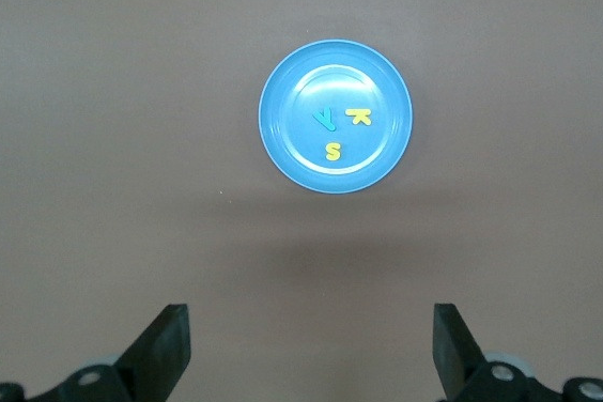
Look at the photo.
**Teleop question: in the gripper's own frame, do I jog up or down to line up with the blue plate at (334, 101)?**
up

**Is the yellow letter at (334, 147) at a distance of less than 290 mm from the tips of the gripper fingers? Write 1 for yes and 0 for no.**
0

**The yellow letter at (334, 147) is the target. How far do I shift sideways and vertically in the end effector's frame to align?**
right by 0.3 cm and up by 4.1 cm

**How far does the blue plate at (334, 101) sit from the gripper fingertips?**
40.5 cm

